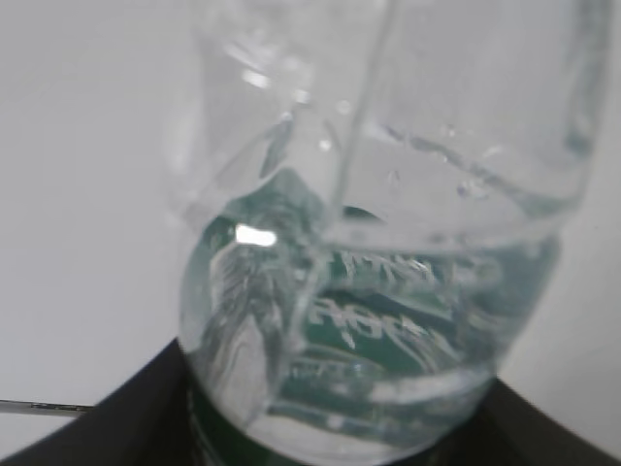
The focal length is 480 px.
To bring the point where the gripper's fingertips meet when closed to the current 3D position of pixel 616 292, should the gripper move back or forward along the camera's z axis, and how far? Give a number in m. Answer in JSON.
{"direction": "forward", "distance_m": 0.103}

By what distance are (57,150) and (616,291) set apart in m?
0.290

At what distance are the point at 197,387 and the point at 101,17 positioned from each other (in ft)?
0.760

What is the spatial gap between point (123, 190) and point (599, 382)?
25.8 cm

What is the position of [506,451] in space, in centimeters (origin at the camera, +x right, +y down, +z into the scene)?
(2.8, 3.4, 6.9)

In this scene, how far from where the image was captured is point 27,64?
251 mm

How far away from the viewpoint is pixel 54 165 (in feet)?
0.862

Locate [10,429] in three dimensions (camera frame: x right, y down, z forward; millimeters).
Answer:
(-193, 136, 308)

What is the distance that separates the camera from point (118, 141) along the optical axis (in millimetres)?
263

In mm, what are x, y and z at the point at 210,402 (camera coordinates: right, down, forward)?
(-19, 35, 91)

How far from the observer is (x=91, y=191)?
267 millimetres

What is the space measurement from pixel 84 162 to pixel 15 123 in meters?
0.040

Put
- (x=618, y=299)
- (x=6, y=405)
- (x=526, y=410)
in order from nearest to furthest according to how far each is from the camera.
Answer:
(x=526, y=410) → (x=618, y=299) → (x=6, y=405)

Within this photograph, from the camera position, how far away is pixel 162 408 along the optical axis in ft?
0.258

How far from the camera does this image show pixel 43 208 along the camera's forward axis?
26.7 centimetres

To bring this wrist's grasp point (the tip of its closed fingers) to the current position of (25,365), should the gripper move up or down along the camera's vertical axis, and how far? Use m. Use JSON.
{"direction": "down", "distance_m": 0.057}

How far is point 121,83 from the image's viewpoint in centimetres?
25.9

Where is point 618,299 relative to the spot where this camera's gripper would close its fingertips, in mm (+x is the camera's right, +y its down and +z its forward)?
(139, 6, 101)

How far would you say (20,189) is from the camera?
0.264 metres

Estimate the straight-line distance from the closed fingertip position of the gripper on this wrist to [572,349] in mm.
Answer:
179

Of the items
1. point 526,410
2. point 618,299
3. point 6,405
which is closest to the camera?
point 526,410

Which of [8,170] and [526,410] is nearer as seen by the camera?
[526,410]

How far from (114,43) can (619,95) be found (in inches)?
9.93

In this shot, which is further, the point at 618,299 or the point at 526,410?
the point at 618,299

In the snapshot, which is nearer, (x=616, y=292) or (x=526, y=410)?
(x=526, y=410)

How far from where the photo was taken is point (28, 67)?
0.252 metres
